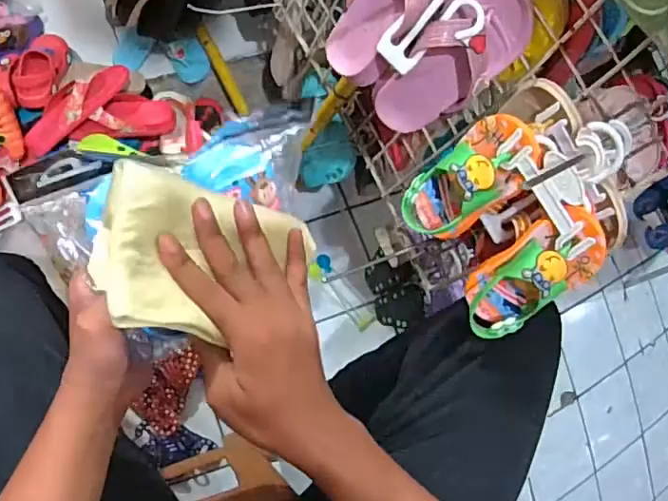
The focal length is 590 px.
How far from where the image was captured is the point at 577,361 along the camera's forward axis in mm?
1329

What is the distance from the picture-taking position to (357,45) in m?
0.579

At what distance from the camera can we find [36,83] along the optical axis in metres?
0.912

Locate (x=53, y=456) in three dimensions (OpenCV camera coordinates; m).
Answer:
(-0.194, 0.153, 0.368)

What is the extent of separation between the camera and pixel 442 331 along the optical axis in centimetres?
69.1

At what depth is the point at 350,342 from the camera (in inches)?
44.08

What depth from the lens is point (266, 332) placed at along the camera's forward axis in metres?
0.357

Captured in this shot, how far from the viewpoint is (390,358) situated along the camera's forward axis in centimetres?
75.6

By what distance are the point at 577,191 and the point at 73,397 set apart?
41.7 centimetres

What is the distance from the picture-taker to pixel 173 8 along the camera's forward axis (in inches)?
38.30

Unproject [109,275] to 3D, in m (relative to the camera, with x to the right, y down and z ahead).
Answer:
(-0.134, 0.016, 0.333)

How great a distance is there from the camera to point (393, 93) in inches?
22.82

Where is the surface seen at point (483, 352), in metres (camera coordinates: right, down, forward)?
(0.162, 0.105, 0.601)
